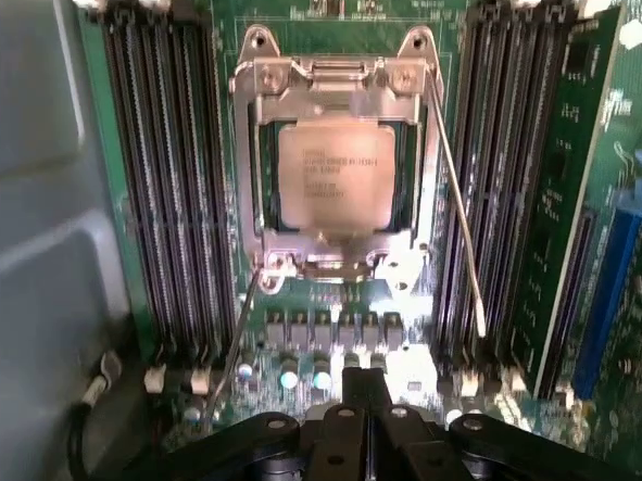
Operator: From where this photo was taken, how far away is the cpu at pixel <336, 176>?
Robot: 15.9 centimeters
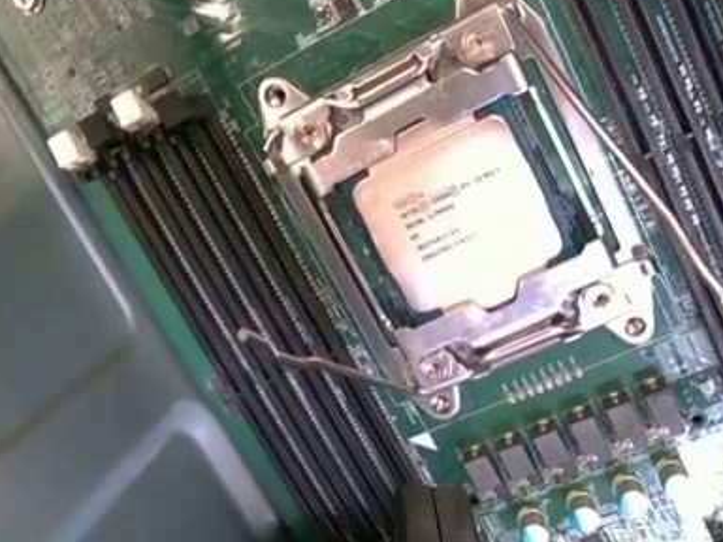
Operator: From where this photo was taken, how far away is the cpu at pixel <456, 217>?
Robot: 18.3 centimeters
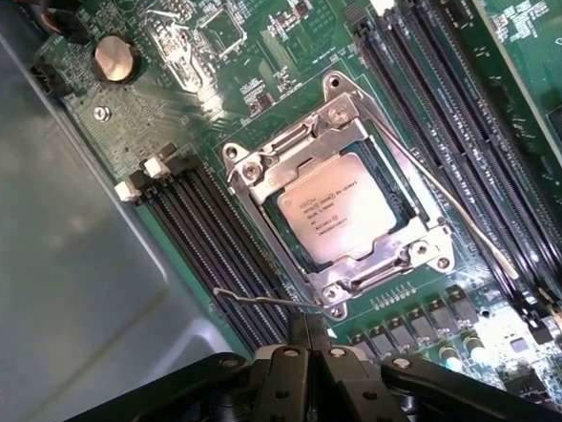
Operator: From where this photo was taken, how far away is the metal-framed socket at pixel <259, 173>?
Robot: 17.0 centimeters
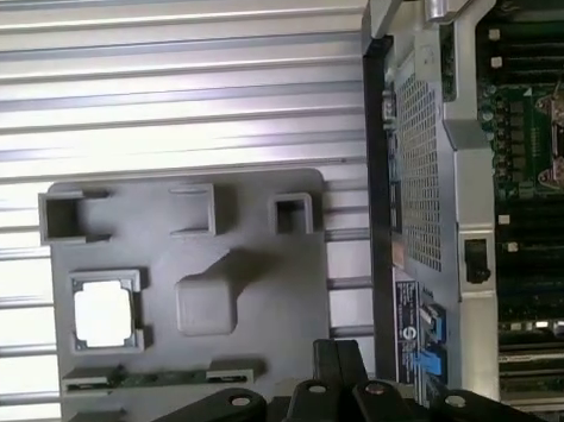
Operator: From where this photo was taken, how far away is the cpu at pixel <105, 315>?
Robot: 35.9 centimeters
